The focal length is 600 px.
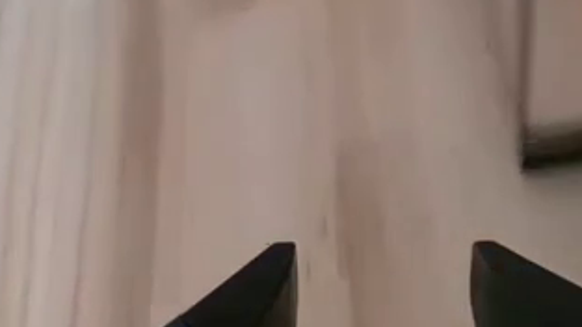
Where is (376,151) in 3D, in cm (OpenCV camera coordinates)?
(4.5, -0.6, 31.6)

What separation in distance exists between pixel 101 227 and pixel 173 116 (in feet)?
0.26

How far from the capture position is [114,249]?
1.158 ft

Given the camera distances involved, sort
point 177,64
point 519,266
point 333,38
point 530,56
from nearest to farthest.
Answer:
point 519,266
point 530,56
point 333,38
point 177,64

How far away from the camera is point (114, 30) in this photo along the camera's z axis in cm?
41.6

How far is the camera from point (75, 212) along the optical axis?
373 mm

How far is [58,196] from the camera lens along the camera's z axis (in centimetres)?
38.1

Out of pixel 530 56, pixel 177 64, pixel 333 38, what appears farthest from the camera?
pixel 177 64

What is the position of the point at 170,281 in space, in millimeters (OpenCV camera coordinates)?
(-65, 64, 332)

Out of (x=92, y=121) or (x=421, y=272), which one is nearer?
(x=421, y=272)

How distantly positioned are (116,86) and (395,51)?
182mm

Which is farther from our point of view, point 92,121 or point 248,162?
point 92,121

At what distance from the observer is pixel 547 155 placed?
28.1 cm

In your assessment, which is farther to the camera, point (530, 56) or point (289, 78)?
point (289, 78)

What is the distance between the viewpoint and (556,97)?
9.61 inches

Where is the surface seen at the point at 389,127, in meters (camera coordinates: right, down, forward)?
(0.053, -0.019, 0.318)

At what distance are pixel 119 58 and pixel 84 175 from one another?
0.08m

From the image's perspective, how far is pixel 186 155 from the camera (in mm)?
358

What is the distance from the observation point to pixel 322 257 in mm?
306

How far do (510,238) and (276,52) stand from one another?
17.3 cm

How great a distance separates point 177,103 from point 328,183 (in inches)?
4.50

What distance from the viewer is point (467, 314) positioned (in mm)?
271

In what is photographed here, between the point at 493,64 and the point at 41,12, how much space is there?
323 mm
